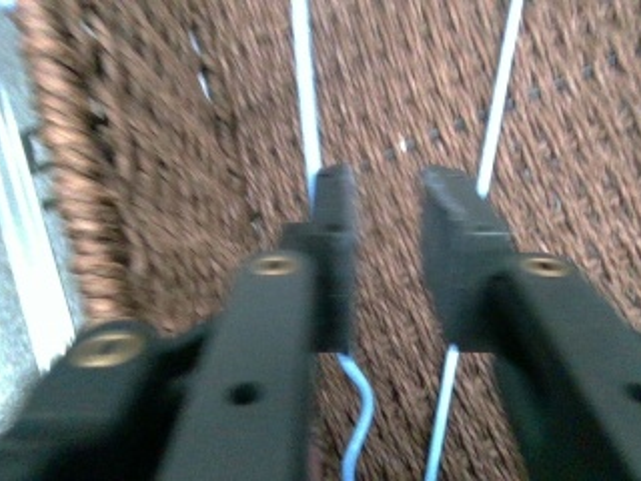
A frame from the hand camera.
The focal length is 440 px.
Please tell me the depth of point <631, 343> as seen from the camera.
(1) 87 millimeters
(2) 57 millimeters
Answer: (2)
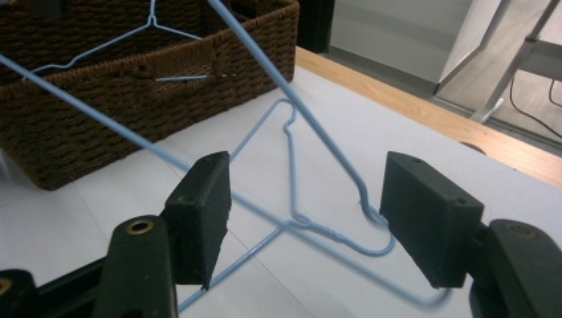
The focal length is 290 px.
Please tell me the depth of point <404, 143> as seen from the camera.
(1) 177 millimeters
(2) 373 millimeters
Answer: (2)
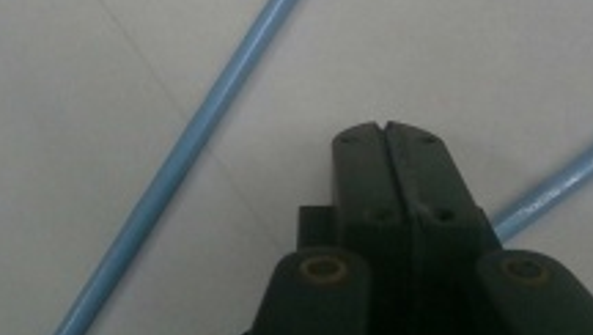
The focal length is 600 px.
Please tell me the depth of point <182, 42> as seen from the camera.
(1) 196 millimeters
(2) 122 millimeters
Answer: (2)
